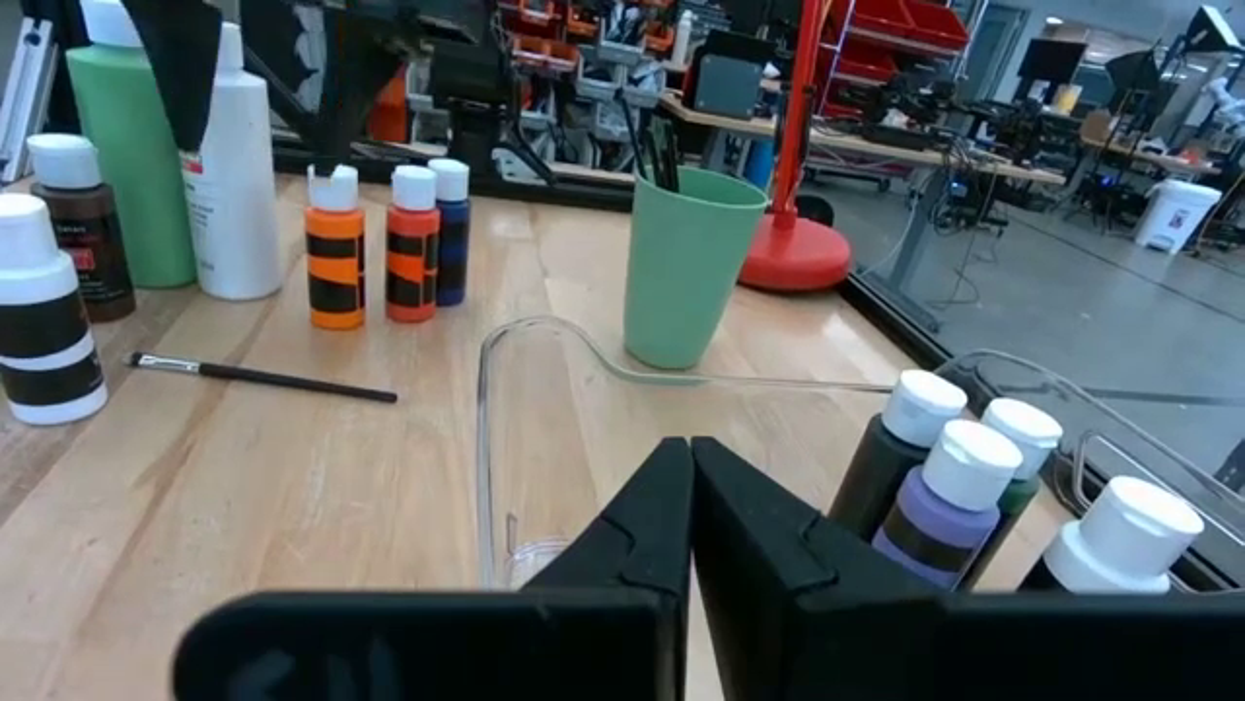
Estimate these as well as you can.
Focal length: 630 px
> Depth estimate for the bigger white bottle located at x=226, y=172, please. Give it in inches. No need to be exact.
Around 14 inches
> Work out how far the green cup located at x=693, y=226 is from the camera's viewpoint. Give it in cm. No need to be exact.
Around 38 centimetres
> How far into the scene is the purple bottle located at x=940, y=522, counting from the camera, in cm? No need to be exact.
Around 22 centimetres
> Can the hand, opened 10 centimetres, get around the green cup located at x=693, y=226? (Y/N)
Y
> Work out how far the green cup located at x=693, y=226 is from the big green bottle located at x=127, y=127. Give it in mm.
Around 328 millimetres
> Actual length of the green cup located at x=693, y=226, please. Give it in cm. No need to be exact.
Around 13 centimetres
